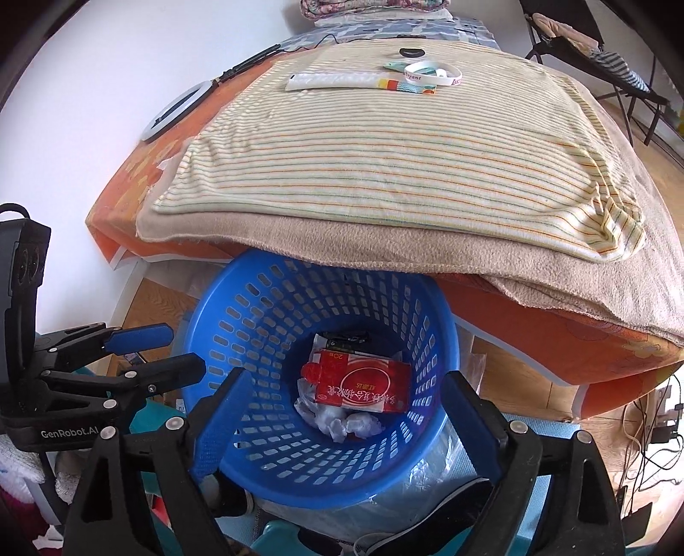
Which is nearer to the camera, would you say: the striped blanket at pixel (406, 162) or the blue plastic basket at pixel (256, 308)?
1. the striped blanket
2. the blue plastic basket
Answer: 1.
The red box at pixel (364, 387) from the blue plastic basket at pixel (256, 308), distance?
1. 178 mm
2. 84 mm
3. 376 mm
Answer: 1.
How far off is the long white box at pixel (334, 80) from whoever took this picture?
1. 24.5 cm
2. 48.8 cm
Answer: 1.
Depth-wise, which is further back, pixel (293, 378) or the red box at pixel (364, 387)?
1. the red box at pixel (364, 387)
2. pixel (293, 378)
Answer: 2.
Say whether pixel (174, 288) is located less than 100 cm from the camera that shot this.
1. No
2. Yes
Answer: 2.
